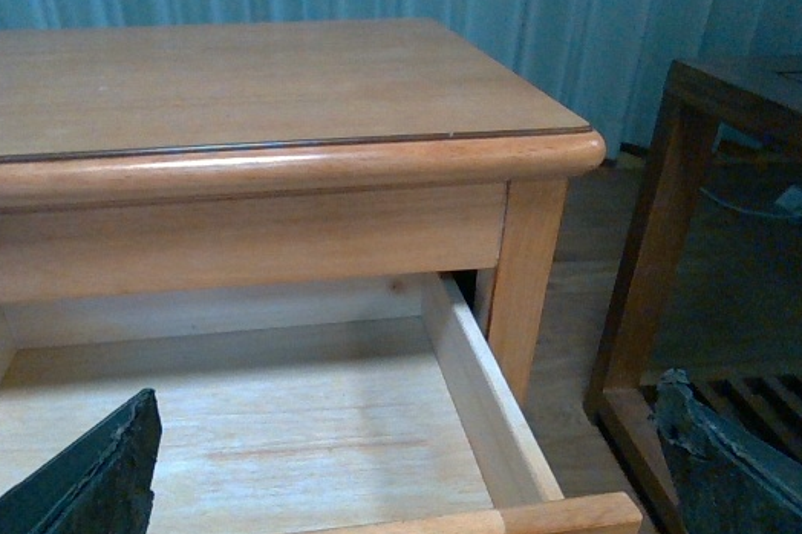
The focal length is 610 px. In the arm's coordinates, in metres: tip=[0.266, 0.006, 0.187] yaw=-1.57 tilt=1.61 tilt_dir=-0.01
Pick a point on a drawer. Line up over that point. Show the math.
Drawer: pixel (470, 400)
Going straight down, the gripper lands: below the picture
Offset right in the picture ≈ 0.065 m
Offset up in the picture ≈ 0.225 m
Picture right, in the arm's axes = (cos(yaw), sin(yaw)) = (cos(-1.57), sin(-1.57)) = (0.001, -1.000)
Picture up, in the arm's axes = (-sin(yaw), cos(yaw)) = (1.000, 0.001)
Move = offset right * picture right + offset up * picture up = 0.065 * (0.001, -1.000) + 0.225 * (1.000, 0.001) = (0.225, -0.065) m
Goal = tip + move = (0.266, 0.006) + (0.225, -0.065) = (0.491, -0.059) m
Length of the move = sqrt(0.225^2 + (-0.065)^2) = 0.234 m
Lined up before the move (within 0.02 m)? 0.234 >= 0.02, so no
